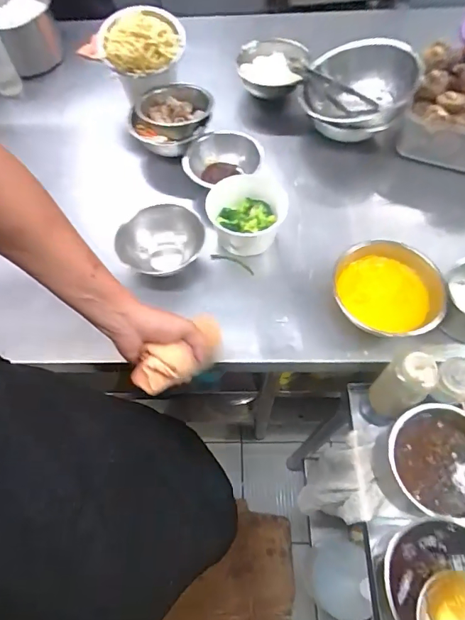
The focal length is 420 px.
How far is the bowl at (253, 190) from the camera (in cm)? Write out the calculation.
Edges: (205, 209), (288, 209)
Real size ~ 15.5 cm
Size in the image = 288 - 205 = 83 px
Depth = focal length * real size / size in the image = 420 * 15.5 / 83 = 78.4 cm
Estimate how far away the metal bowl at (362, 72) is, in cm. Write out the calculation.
Edges: (300, 88), (418, 88)
Real size ~ 24.0 cm
Size in the image = 418 - 300 = 118 px
Depth = focal length * real size / size in the image = 420 * 24.0 / 118 = 85.4 cm
